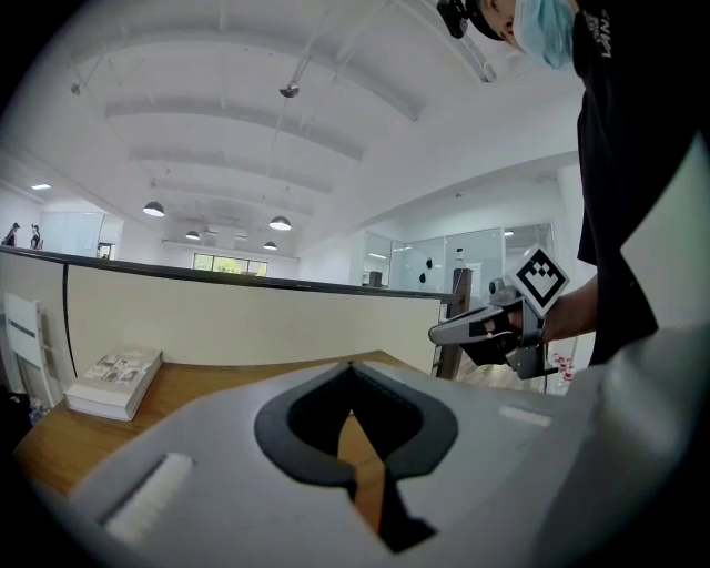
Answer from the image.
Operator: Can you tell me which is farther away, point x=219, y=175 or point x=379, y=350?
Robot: My answer is point x=219, y=175.
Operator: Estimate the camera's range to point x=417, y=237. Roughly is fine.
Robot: I'd say 4.1 m.
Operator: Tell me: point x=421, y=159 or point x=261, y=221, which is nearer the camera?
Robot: Point x=421, y=159, it seems.
